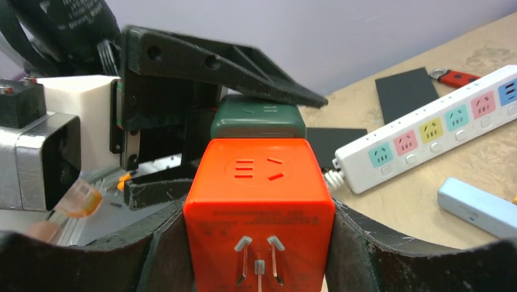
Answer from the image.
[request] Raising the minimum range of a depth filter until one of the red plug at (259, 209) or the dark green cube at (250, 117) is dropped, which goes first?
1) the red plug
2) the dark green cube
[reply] 1
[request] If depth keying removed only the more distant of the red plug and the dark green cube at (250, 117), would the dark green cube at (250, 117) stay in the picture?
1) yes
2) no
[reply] 2
